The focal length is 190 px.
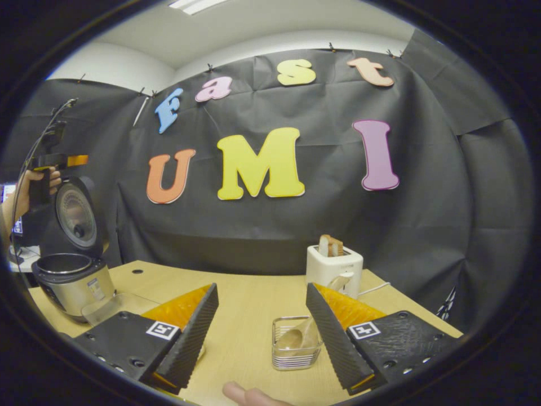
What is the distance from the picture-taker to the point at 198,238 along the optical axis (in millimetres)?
738

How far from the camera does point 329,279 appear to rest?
0.404 metres

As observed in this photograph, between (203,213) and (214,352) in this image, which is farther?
(203,213)

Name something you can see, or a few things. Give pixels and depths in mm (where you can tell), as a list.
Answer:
- chopstick holder (296,344): 191 mm
- toaster (334,268): 401 mm
- rice cooker (70,285)

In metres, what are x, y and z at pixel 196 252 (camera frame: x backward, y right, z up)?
(-0.747, -0.324, -0.245)

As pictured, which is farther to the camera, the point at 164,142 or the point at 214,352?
the point at 164,142

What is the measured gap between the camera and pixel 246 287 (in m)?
0.555

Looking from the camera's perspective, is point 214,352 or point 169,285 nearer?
point 214,352

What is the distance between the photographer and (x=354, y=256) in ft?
1.387

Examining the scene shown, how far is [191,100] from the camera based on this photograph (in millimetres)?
883

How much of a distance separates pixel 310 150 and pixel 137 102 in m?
1.352

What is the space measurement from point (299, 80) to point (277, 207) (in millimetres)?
699

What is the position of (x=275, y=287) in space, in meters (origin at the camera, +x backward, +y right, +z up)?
(-0.554, 0.020, -0.315)

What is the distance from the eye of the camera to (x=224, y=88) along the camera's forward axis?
83.0 cm

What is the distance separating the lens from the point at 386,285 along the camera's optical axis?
1.525ft

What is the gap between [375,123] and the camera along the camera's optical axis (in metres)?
0.582

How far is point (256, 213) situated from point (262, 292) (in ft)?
1.059

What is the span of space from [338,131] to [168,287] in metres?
0.889
